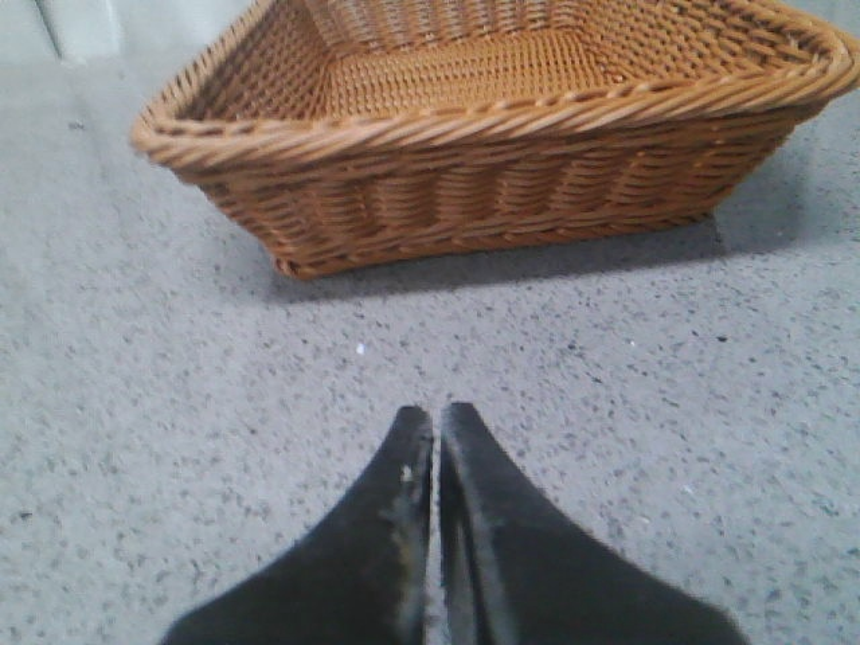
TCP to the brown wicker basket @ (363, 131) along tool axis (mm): 103
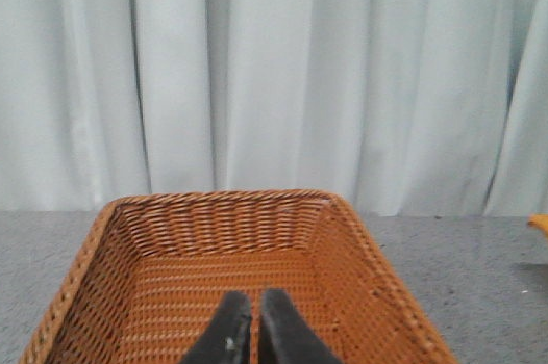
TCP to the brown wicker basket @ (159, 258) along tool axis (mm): 365
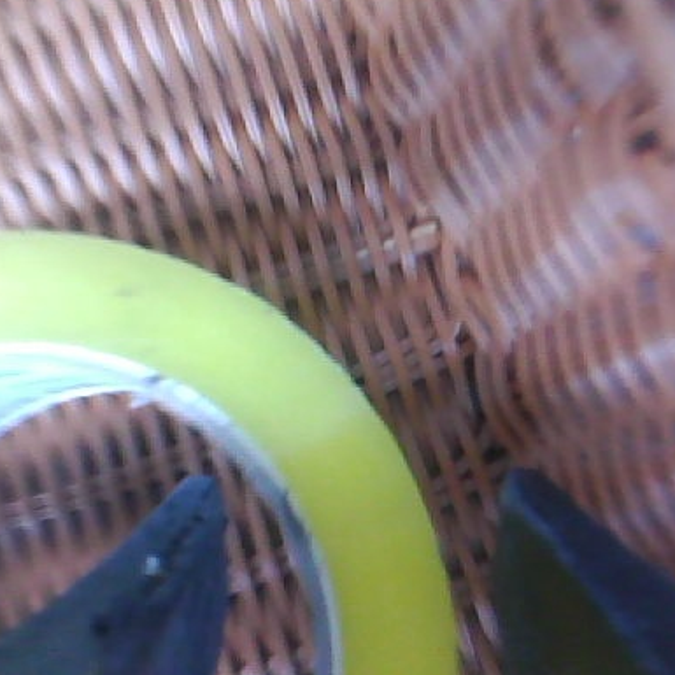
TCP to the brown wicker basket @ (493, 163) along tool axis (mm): 53
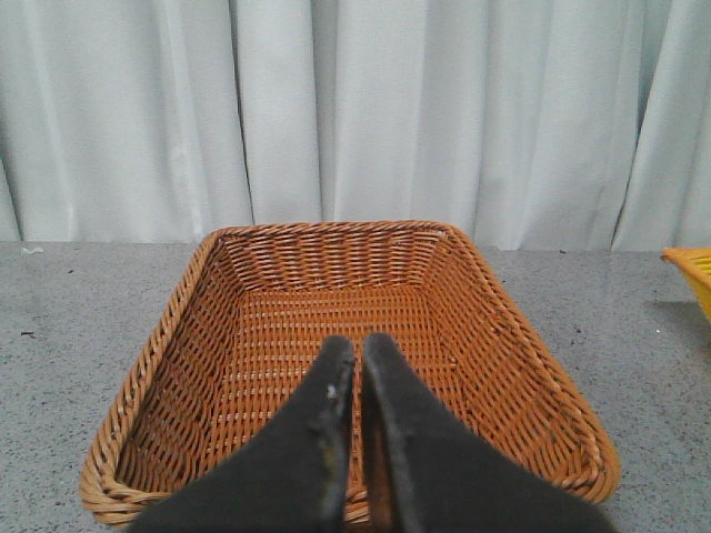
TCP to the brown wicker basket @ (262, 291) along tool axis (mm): 371
